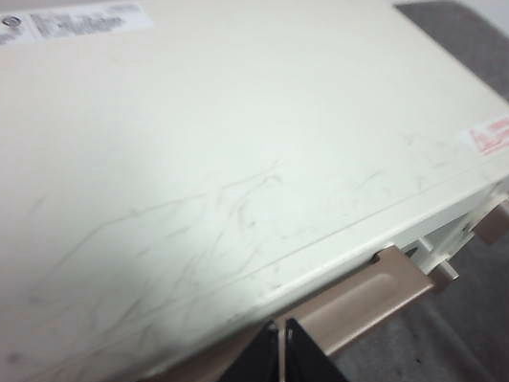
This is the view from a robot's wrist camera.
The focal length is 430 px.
Operator: how much further does the gripper need to advance to be level with the beige bar handle at (355,303)
(A) 4.5 centimetres
(B) 2.6 centimetres
(C) 1.5 centimetres
(D) 0.8 centimetres
Robot: A
Operator: How far must the arm move sideways so the gripper is aligned with the beige bar handle at (355,303)?
(A) left 3.1 centimetres
(B) right 3.1 centimetres
Robot: B
